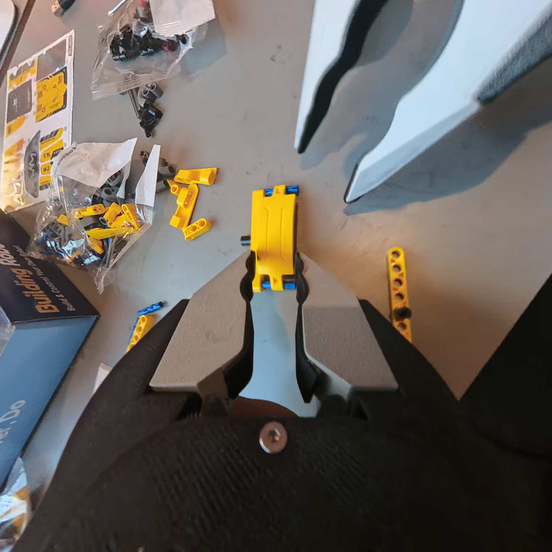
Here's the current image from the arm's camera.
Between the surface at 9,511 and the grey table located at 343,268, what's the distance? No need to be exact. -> Close to 35cm.
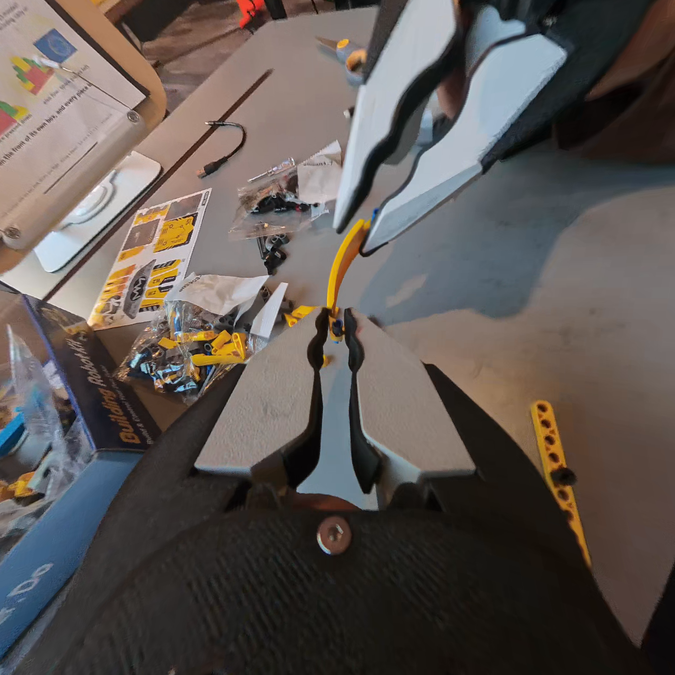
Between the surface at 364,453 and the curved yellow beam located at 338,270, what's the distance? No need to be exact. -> Close to 9cm.
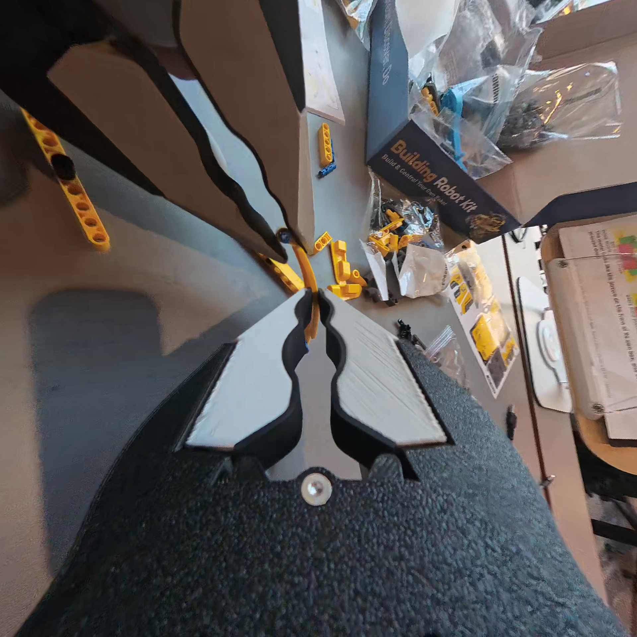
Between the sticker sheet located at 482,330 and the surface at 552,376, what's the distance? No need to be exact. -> Close to 24cm.
